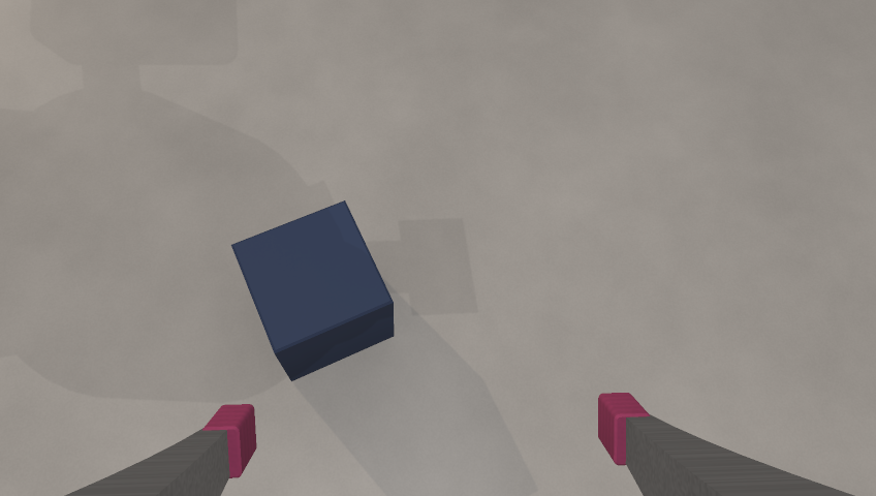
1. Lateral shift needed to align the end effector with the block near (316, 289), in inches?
Left 1.4 in.
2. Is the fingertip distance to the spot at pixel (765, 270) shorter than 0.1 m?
No.
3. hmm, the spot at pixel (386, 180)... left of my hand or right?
Left.
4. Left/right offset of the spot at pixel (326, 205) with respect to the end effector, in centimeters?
Left 4.1 cm.
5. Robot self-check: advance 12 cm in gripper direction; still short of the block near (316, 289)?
No.
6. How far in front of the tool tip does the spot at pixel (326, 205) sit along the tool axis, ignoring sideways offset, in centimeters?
Roughly 14.2 cm.
